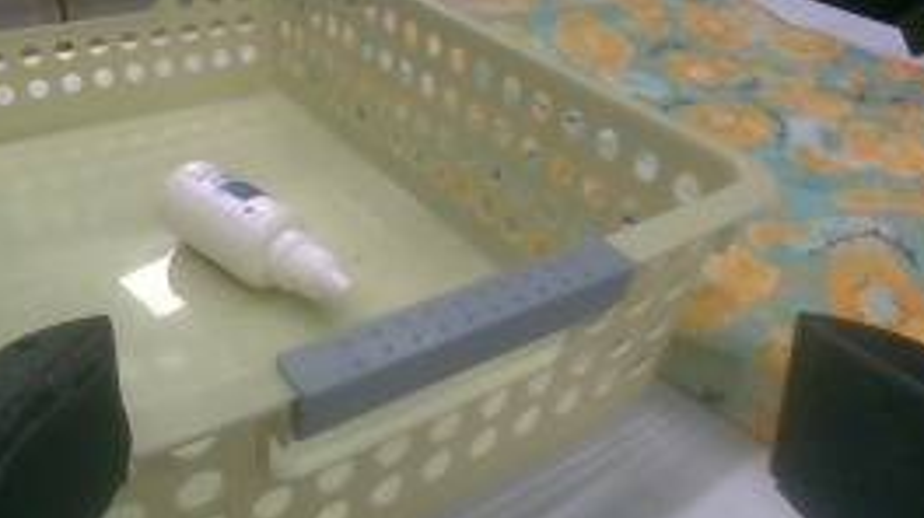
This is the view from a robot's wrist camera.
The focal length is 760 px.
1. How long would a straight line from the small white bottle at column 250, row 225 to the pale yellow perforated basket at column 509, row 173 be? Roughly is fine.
9 centimeters
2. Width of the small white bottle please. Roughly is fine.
3 centimeters
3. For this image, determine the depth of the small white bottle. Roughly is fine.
26 centimeters
